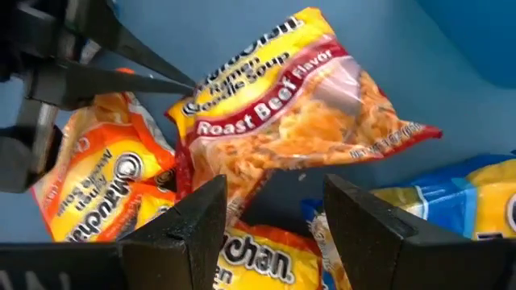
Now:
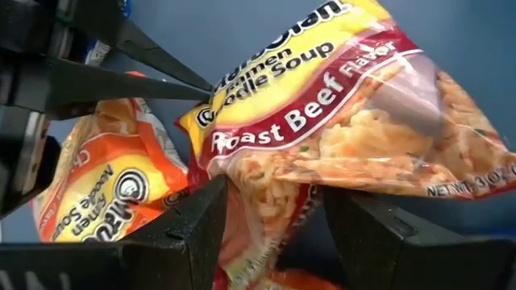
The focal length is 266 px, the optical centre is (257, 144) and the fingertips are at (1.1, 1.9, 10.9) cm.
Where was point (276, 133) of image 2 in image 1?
[249, 121]
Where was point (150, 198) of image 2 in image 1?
[145, 176]
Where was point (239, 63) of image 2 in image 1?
[217, 65]
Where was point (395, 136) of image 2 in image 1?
[331, 117]
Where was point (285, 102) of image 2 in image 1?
[255, 98]
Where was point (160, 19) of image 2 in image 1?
[146, 19]
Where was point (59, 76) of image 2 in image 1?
[73, 74]
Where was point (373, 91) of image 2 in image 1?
[316, 87]
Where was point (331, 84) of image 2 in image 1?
[288, 84]
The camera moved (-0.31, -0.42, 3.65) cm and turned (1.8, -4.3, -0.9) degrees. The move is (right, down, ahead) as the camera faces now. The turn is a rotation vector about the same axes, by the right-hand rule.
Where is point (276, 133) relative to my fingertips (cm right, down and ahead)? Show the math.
Same point in image 1: (249, 121)
Lens distortion: small
Corrected for the turn = (249, 121) rotated by (-1.8, 4.3, 0.9) degrees = (269, 129)
Parallax in x = 269 − 276 = -7 px, too small to triangulate
Depth by eye ≈ 10.5 cm
Right of the camera = (x − centre x) × depth ÷ focal length = (276 − 257) × 10.5 ÷ 266 = 0.8 cm
Down from the camera = (y − centre y) × depth ÷ focal length = (133 − 144) × 10.5 ÷ 266 = -0.4 cm
From the fingertips = (right, down, depth) − fingertips = (0.8, -0.4, 10.5) − (1.1, 1.9, 10.9) = (-0.3, -2.3, -0.4) cm
Between the fingers? no
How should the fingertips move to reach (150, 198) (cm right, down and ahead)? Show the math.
Same point in image 1: (145, 176)
Lens distortion: small
Corrected for the turn = (145, 176) rotated by (-1.8, 4.3, 0.9) degrees = (167, 182)
Parallax in x = 167 − 150 = 17 px
Pixels from centre = 167 − 257 = -90 px
Depth = (focal length × move right − pixels from centre × move ahead) ÷ parallax = (266 × (-0.31) − (-90) × 3.65) ÷ 17 = (-82.46 − (-328.5)) ÷ 17 = 246.04 ÷ 17 = 14.5 cm
Right of the camera = (x − centre x) × depth ÷ focal length = (150 − 257) × 14.5 ÷ 266 = -5.8 cm
Down from the camera = (y − centre y) × depth ÷ focal length = (198 − 144) × 14.5 ÷ 266 = 2.9 cm
From the fingertips = (right, down, depth) − fingertips = (-5.8, 2.9, 14.5) − (1.1, 1.9, 10.9) = (-6.9, 1.0, 3.6) cm
Between the fingers? no
